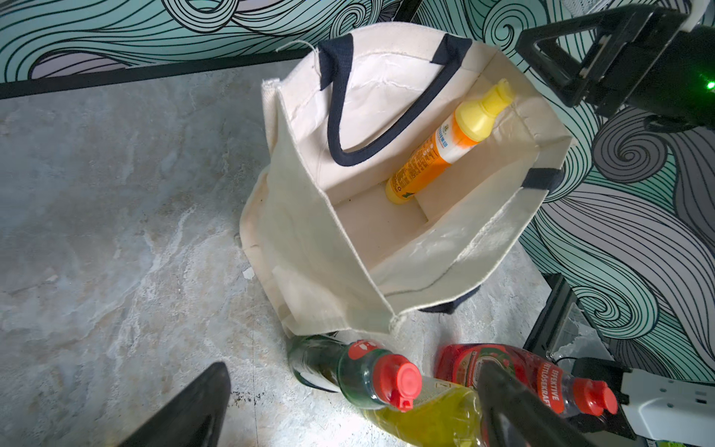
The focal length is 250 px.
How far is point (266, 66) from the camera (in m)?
0.471
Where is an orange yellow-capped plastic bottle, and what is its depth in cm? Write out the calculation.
Pixel: (467, 126)
Endpoints: (438, 127), (461, 156)
Size in the image = sqrt((461 - 438)**2 + (156 - 127)**2) = 37 px
Physical size ~ 5.0 cm
Depth = focal length * physical size / size in the image = 250 * 5.0 / 37 = 33.8 cm
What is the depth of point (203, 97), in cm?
39.7
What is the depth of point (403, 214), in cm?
46.8
